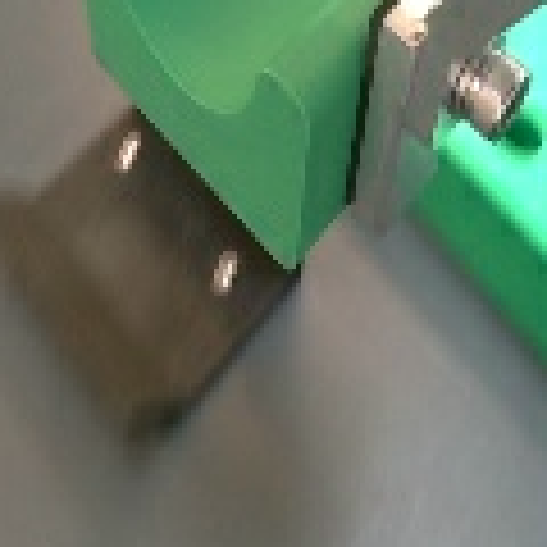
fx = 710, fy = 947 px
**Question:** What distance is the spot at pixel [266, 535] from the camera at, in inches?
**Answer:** About 12.0 inches from the camera.

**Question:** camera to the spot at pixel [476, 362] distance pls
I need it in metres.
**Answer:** I'd estimate 0.336 metres.

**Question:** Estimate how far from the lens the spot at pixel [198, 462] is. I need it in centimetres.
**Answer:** It's about 31.6 centimetres away.

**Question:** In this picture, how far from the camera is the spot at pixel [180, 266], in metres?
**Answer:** Looks like 0.344 metres.

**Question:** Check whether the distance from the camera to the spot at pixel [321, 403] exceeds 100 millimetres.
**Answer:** Yes

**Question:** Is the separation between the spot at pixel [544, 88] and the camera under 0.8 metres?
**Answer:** Yes

